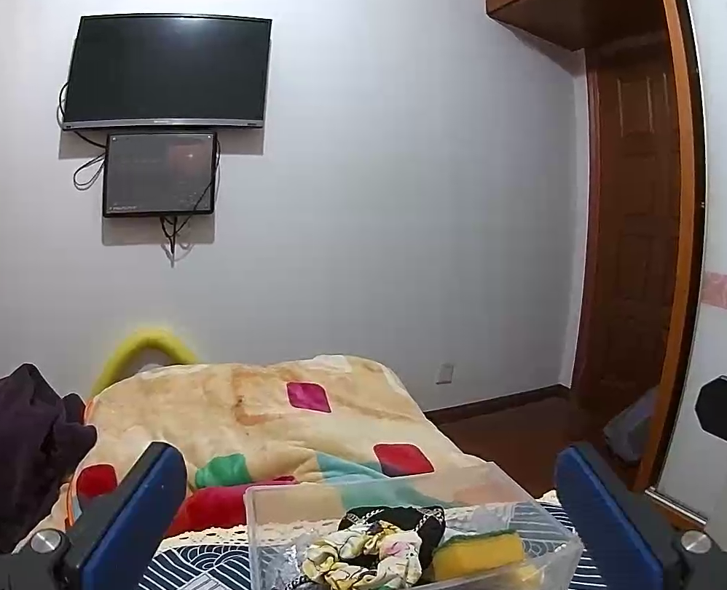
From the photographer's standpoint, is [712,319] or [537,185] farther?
[537,185]

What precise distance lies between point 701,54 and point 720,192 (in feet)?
1.534

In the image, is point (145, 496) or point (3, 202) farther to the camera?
point (3, 202)

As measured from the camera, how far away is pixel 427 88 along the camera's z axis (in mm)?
1779

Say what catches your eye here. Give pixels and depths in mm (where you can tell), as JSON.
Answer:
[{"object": "floral scrunchie", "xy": [365, 559], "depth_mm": 297}, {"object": "beige blanket", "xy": [263, 410], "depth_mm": 804}, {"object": "yellow sponge", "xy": [476, 556], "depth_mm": 271}, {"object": "clear plastic box", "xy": [553, 559]}, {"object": "dark garment", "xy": [8, 439], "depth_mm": 547}]

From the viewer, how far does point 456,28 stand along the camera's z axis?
1.790 metres

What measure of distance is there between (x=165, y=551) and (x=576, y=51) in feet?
9.136

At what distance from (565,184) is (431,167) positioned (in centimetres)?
87.1

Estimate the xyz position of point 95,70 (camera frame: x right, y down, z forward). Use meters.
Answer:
(-0.914, -0.780, 1.187)

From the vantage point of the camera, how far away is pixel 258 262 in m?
1.615

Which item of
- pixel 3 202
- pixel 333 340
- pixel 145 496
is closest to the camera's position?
pixel 145 496

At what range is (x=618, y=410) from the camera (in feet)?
6.538

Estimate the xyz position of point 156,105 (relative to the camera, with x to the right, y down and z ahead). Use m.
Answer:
(-0.696, -0.647, 1.305)

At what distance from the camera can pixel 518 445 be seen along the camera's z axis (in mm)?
1833

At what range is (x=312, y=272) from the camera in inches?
67.08

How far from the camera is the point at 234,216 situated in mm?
1550

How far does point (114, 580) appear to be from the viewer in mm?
65

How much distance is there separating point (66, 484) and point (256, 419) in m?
0.373
